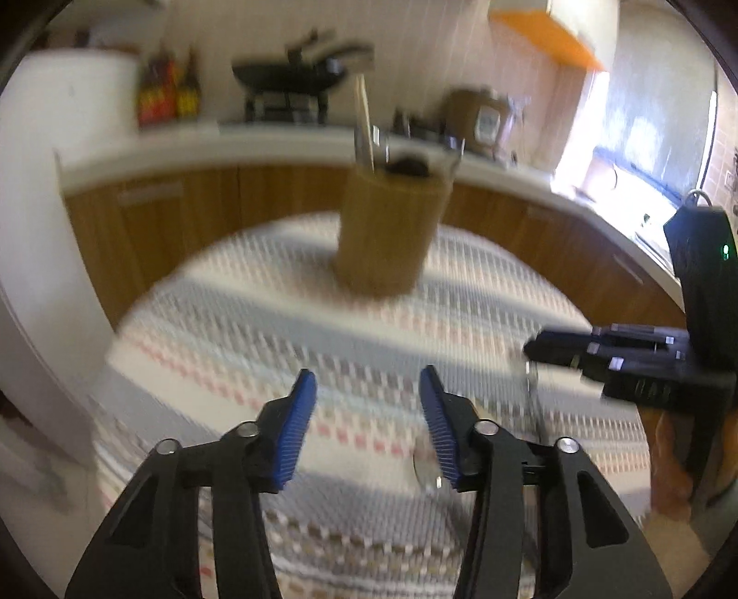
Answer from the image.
Depth comparison of the point at column 559, row 172 and the point at column 352, row 112: the farther is the point at column 559, row 172.
For the point at column 579, row 181 versus the point at column 582, row 362, the deeper object is the point at column 579, row 181.
Measured in 3D, the distance from the point at column 579, row 181 to the point at column 352, row 112 is 1167 millimeters.
Of the two, the point at column 469, row 512 and the point at column 421, row 190, the farther is the point at column 421, row 190.
By my estimate, the point at column 571, row 354 is 130 millimeters from the camera.
The point at column 559, row 172 and the point at column 571, row 354 sit about 1505 millimeters from each other.
